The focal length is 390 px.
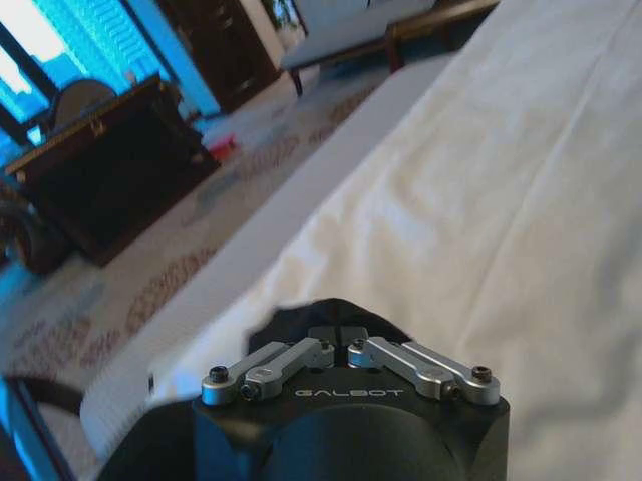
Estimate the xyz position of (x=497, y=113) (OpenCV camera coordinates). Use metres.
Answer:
(0.233, -0.169, 0.510)

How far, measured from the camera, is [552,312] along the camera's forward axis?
26.9cm

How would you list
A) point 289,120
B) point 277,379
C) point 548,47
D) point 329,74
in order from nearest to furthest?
point 277,379 → point 548,47 → point 289,120 → point 329,74

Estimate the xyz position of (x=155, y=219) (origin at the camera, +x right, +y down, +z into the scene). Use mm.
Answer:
(-1175, -167, 2840)

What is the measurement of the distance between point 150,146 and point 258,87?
2.215 m

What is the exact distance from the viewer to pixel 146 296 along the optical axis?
201.1 cm

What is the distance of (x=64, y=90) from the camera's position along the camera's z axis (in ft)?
11.097

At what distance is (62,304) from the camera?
2.428m

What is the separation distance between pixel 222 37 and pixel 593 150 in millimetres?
4744

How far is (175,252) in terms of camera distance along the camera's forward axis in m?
2.275

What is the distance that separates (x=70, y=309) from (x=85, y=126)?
3.662 ft

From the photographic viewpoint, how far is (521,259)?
31.0 cm

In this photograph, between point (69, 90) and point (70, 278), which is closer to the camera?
point (70, 278)

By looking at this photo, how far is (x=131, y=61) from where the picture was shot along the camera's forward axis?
4.277 m

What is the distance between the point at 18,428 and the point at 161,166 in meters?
2.699

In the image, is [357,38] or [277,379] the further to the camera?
[357,38]

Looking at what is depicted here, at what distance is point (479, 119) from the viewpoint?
52.1 centimetres

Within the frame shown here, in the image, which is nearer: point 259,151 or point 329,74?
point 259,151

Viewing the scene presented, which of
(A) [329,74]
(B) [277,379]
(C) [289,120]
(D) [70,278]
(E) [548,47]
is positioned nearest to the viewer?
(B) [277,379]

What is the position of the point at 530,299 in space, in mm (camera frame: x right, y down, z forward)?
(153, 41, 282)

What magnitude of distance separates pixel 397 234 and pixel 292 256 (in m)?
0.135

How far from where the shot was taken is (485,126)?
1.637ft

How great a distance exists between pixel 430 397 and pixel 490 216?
281 mm
